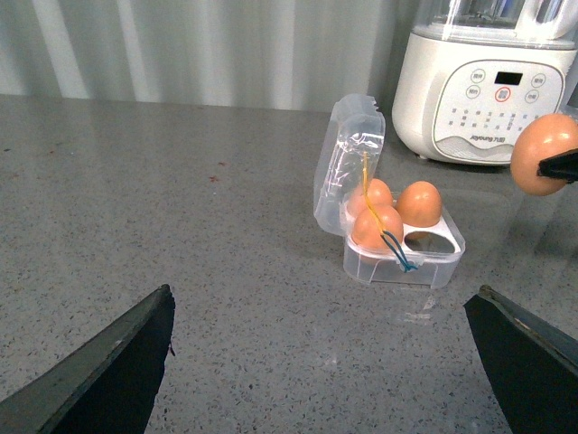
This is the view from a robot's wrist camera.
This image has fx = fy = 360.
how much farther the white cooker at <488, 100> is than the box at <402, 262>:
17.5 centimetres
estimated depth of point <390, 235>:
29.0 centimetres
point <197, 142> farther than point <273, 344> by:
32.3 centimetres
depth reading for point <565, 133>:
26.6 centimetres
